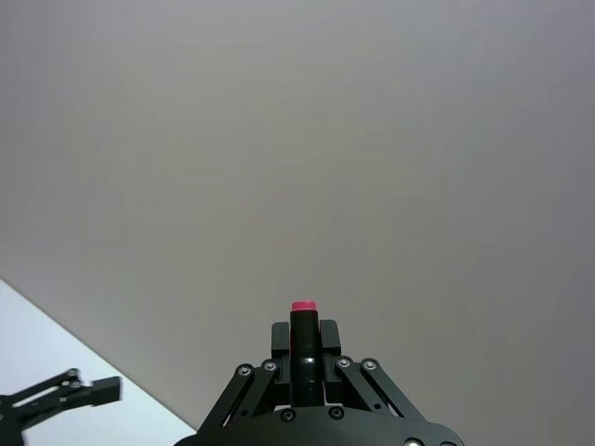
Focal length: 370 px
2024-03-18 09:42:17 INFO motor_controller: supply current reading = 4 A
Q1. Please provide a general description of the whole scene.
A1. The view is dominated by a plain grey surface, with a white area in the lower left corner. A dark mechanical gripper with visible screws extends from the bottom edge, with a black cylindrical object with a pinkish-red end between its jaws. Part of another dark mechanical device is visible, slightly blurred, at the lower left.

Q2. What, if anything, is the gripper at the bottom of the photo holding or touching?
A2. The gripper is holding a black cylindrical object with a pinkish-red end.

Q3. Please report how much more distance separates the camera from the spot at column 185, row 334 than from the spot at column 295, row 60. Use cm. Number only.
A3. 12.7

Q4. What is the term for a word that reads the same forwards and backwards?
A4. Such a word is called a palindrome.

Q5. Which sits closer to the camera, the spot at column 340, row 257 or the pen at column 304, row 327, in this frame?
A5. pen at column 304, row 327

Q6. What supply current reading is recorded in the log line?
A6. The recorded supply current reading is 4 A.

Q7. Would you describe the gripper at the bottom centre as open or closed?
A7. The gripper is nearly closed, with its jaws brought together around an object.

